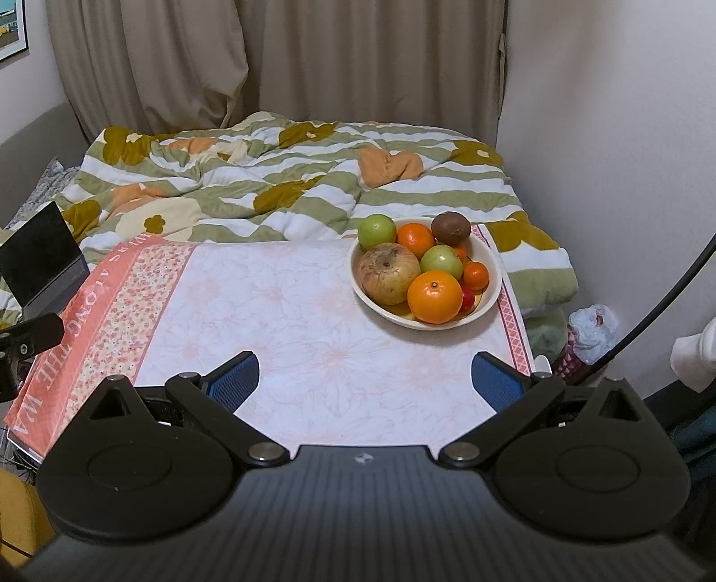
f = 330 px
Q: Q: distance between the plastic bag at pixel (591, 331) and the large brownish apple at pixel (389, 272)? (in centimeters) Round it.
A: About 65 centimeters apart.
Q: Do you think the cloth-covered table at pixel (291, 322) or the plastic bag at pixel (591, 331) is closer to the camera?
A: Should be the cloth-covered table.
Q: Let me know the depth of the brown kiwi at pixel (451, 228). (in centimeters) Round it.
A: Around 42 centimeters.
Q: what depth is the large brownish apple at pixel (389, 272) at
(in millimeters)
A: It's roughly 371 millimeters from the lens.
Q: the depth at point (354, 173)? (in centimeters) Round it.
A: 93 centimeters.
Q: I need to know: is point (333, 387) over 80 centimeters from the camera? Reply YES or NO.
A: NO
